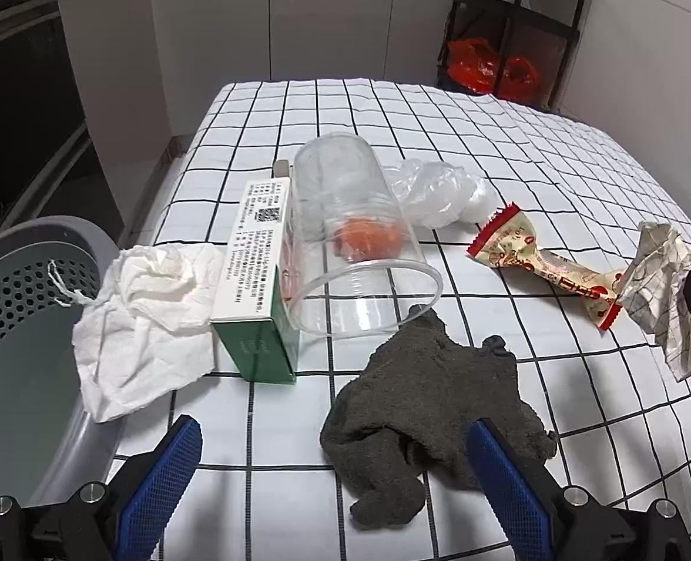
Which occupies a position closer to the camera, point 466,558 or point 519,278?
point 466,558

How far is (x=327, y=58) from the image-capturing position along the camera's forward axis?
3.161ft

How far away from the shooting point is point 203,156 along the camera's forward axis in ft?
0.977

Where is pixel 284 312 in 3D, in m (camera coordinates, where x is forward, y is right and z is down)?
(0.149, -0.026, 0.013)

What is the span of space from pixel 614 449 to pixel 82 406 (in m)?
0.273

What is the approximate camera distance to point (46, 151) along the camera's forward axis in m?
0.413

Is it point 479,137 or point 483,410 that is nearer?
point 483,410

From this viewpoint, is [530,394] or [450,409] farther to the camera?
[530,394]

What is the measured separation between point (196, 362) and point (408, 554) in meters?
0.126

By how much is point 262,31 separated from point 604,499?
1.194m

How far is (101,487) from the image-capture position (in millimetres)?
59

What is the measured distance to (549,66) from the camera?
71.9cm

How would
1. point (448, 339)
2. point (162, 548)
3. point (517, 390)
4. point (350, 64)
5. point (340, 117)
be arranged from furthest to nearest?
point (350, 64) → point (340, 117) → point (448, 339) → point (517, 390) → point (162, 548)

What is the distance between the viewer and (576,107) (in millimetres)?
681

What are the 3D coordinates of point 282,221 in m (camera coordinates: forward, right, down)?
(0.166, -0.029, -0.028)

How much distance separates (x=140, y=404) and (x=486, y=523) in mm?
161

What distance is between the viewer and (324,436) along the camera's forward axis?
13.7 centimetres

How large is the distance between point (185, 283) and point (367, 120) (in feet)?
0.942

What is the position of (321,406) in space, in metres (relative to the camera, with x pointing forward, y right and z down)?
(0.159, -0.011, 0.058)

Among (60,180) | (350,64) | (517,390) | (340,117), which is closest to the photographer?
(517,390)

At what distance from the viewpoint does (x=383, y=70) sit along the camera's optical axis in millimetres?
1011

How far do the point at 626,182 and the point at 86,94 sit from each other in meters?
0.939

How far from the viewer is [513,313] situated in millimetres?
205
